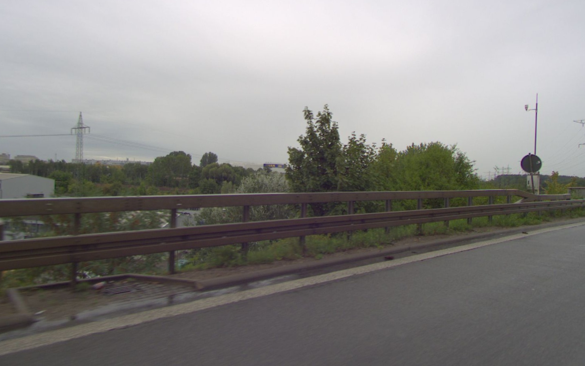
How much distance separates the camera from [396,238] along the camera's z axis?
9241 millimetres

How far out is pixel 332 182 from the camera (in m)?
15.0

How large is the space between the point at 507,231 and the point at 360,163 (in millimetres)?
5500

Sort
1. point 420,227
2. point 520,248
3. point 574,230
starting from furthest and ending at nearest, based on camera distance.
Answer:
point 574,230 → point 420,227 → point 520,248

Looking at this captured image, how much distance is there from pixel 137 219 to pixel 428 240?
6.50 m

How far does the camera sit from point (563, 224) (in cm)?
1362

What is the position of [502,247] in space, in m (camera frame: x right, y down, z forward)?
(4.40, 1.30, 8.75)

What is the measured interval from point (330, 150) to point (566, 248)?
781 centimetres

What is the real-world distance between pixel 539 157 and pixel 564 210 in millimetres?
2365

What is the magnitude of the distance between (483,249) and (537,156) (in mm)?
10485

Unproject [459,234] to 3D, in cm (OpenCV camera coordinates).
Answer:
(406, 121, 1009)

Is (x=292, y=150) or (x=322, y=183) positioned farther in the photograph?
(x=292, y=150)

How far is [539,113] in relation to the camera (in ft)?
63.8

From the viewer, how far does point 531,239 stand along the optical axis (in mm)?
10087

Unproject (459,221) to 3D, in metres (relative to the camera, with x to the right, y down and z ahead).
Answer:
(4.61, 1.01, 11.46)

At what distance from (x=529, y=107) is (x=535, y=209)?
20.9ft

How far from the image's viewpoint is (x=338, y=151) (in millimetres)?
14436

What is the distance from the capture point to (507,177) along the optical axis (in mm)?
22348

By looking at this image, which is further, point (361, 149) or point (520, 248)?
point (361, 149)

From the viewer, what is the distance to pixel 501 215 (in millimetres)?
13552

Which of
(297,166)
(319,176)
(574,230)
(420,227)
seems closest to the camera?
(420,227)

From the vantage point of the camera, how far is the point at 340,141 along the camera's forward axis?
1610 cm

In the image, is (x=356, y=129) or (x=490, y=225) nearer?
(x=490, y=225)
